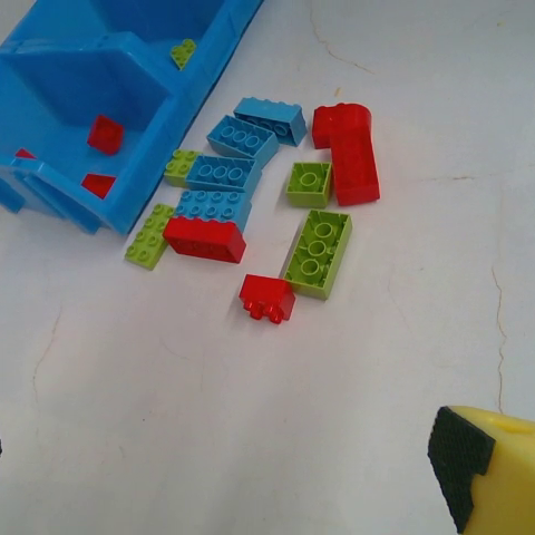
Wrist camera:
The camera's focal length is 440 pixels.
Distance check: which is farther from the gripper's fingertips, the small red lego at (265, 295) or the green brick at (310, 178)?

green brick

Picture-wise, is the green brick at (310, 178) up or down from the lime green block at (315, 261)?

up

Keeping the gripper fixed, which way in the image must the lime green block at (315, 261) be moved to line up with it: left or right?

left

